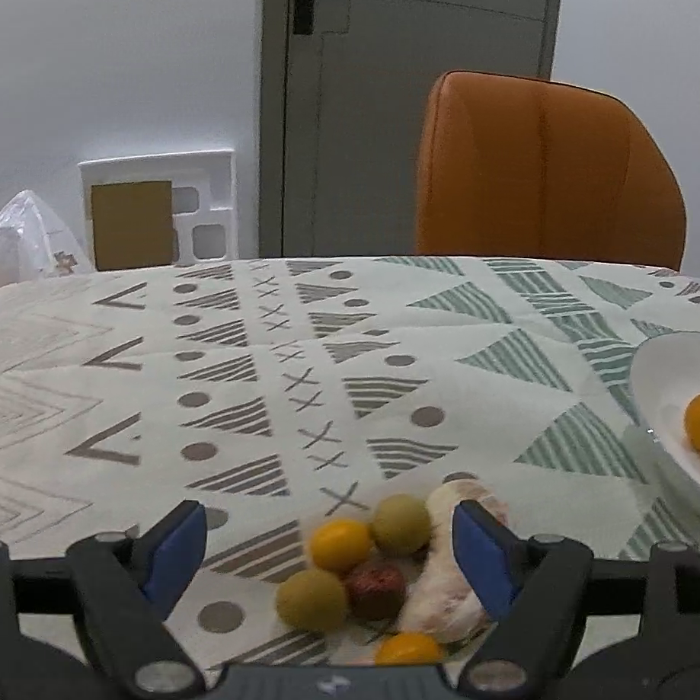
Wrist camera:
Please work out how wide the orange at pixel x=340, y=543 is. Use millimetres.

27mm

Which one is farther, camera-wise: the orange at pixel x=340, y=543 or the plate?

the plate

